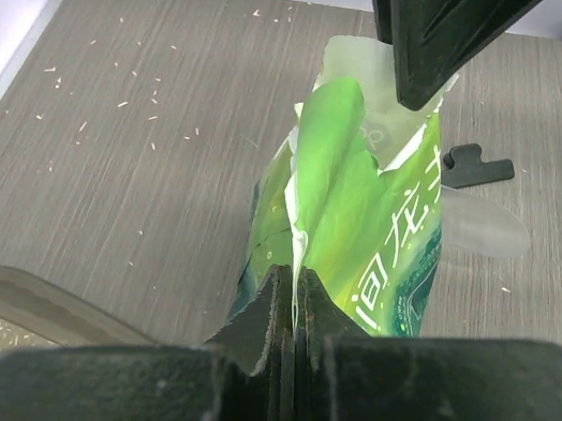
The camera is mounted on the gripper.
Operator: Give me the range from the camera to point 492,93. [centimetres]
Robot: 50.2
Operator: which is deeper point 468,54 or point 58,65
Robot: point 58,65
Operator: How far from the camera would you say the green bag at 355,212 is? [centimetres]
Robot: 18.5
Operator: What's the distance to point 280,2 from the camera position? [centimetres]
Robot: 58.4
